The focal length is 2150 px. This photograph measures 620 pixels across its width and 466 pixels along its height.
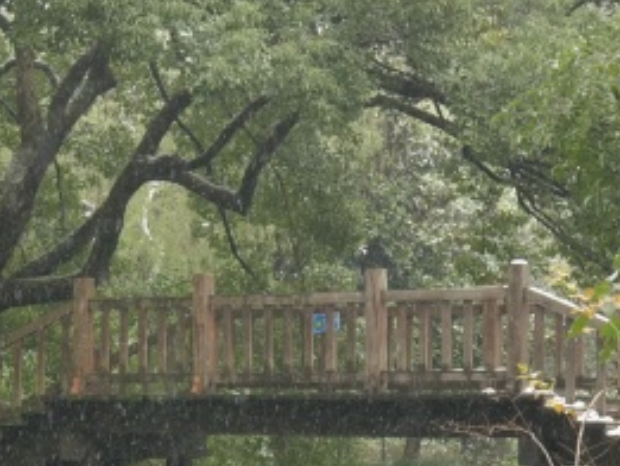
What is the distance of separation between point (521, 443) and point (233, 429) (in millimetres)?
3129

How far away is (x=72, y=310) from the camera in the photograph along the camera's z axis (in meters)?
18.5

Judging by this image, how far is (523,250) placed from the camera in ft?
78.7

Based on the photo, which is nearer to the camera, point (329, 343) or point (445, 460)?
point (329, 343)

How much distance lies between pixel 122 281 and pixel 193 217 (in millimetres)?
6135

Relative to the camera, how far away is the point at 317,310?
1738 centimetres

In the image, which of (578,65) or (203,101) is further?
(203,101)

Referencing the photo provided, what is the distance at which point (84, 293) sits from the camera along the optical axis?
18457 millimetres

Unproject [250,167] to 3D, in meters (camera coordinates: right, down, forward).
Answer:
(-0.58, -0.63, 20.86)

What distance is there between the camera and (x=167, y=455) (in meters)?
20.6

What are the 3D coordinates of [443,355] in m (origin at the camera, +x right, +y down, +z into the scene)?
(1.03, 0.94, 16.57)

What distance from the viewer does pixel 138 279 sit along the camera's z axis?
25.3 meters

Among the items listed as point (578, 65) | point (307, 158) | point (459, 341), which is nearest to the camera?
point (578, 65)

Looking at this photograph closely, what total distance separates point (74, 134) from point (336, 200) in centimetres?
490

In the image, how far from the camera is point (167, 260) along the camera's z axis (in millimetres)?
30821

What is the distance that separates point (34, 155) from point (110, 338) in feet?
9.82

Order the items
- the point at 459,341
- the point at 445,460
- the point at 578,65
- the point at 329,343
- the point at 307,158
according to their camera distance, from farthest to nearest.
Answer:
the point at 445,460 → the point at 459,341 → the point at 307,158 → the point at 329,343 → the point at 578,65

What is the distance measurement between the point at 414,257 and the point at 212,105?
6193 mm

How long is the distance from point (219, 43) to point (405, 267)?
912 centimetres

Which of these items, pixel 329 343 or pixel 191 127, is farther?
pixel 191 127

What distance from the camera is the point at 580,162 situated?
548 inches

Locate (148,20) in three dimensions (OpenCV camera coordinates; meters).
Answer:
(-1.34, -1.76, 17.88)

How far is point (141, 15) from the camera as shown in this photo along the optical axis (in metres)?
17.9
